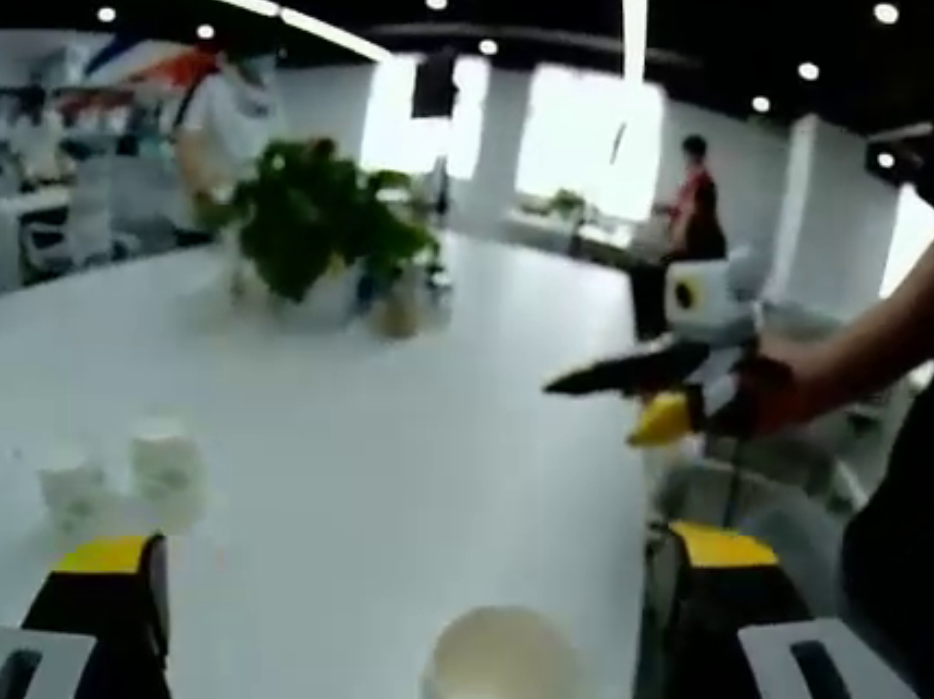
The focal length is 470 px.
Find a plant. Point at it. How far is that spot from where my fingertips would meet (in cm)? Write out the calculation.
Where the fingertips would meet: at (395, 518), depth ≈ 12.4 cm
Plant: at (314, 216), depth ≈ 65.4 cm
Forward = object depth - fingertip depth = 65.4 - 12.4 = 53.0 cm
Right of the fingertips ≈ -12.9 cm
Down from the fingertips ≈ -23.0 cm
Straight-line distance = sqrt(forward^2 + right^2 + down^2) = sqrt(53.0^2 + (-12.9)^2 + (-23.0)^2) = 59.2 cm
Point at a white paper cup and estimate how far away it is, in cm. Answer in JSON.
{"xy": [501, 669], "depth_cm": 17.0}
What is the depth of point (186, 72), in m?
4.449
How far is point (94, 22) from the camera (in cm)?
326.5
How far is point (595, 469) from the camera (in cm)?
49.2
